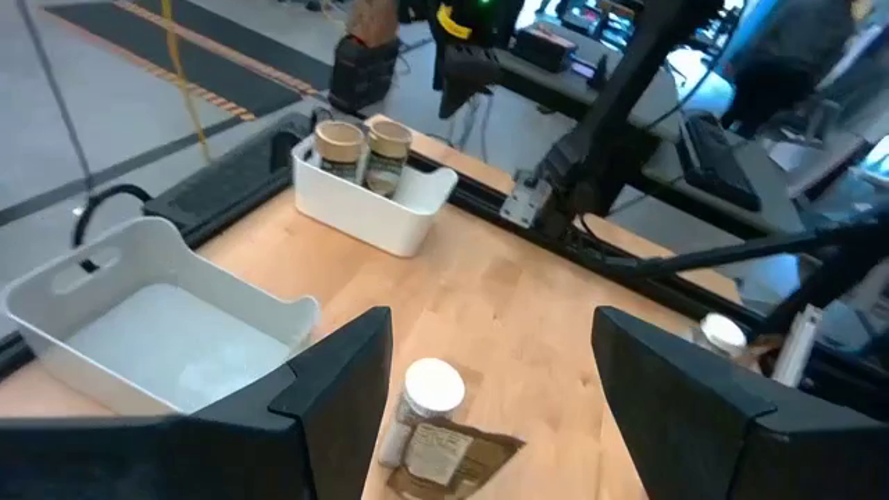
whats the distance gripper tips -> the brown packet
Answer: 249mm.
